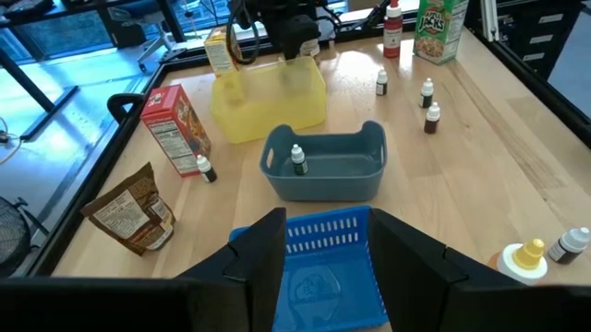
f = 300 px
Depth reading at the point at 343,65 (inches)? Answer in JSON. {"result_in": 24.8}
Give me the depth of the point at 21,79. Report lengths in inches. Answer in JSON. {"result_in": 95.5}
Distance of the point at 489,212 from the lens (inches)? Answer in JSON. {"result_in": 13.5}
How far does the camera sit from the point at 65,85 (inches)? Answer in JSON. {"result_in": 120.2}
